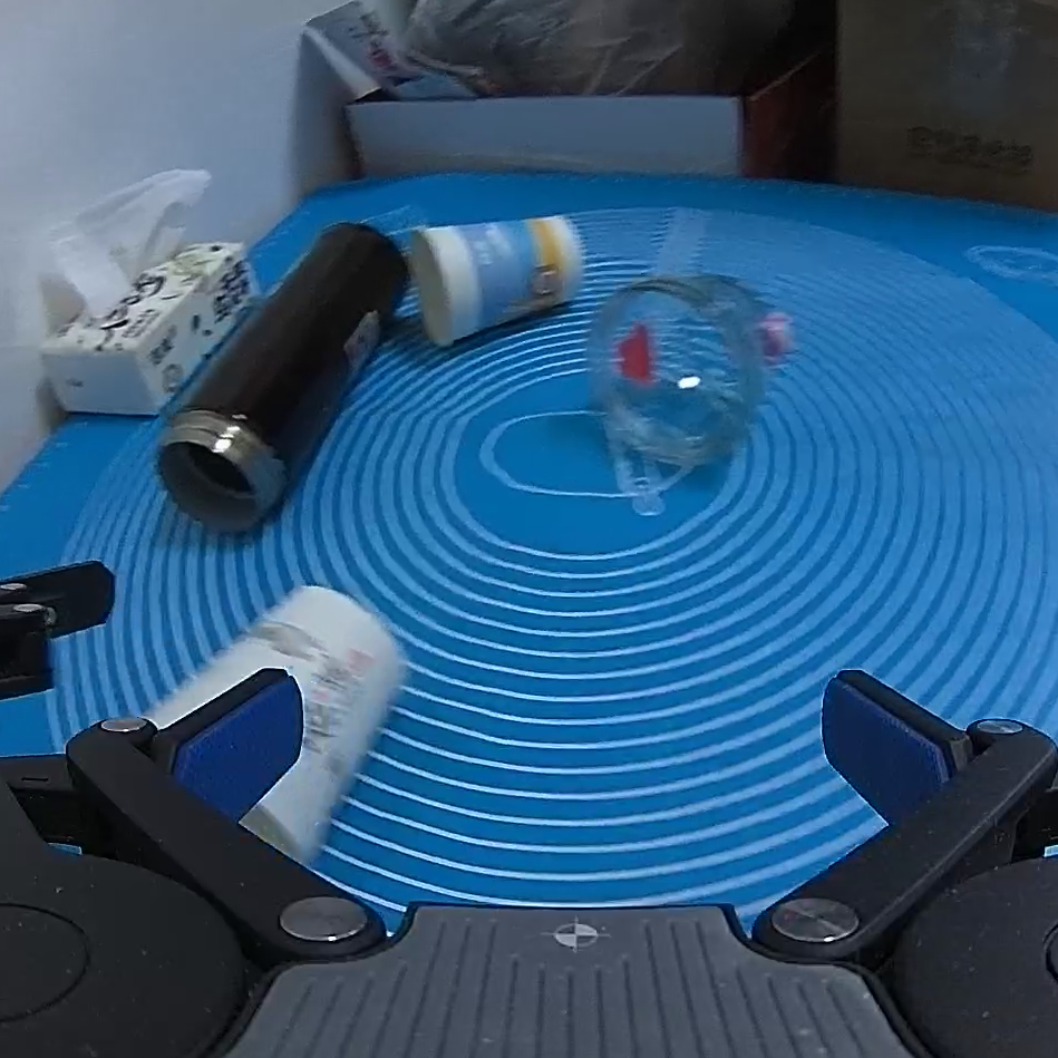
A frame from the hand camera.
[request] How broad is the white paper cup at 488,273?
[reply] I'd say 5.7 centimeters.
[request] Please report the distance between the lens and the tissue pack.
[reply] 43.2 centimeters.
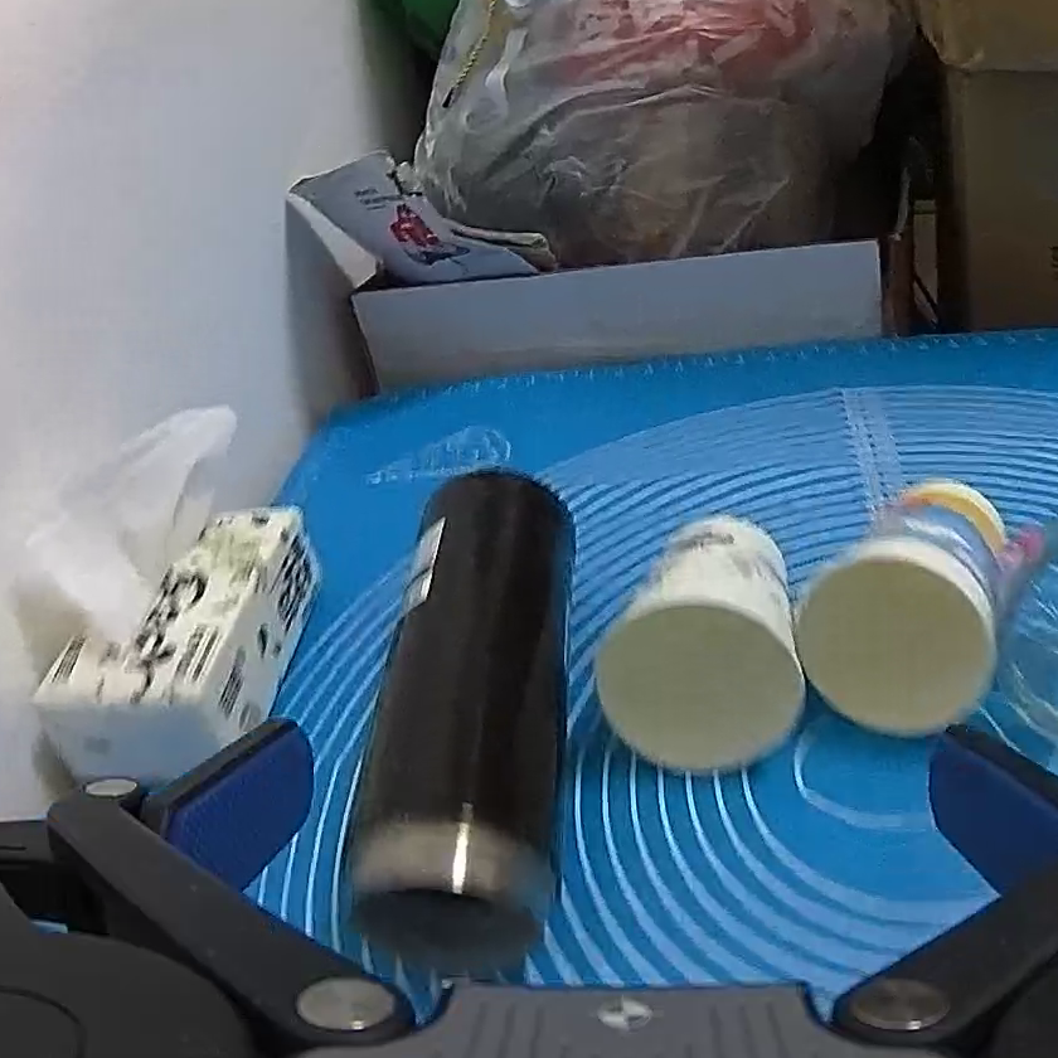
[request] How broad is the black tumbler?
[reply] I'd say 6.2 centimeters.
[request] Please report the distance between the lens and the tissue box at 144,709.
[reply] 32.3 centimeters.
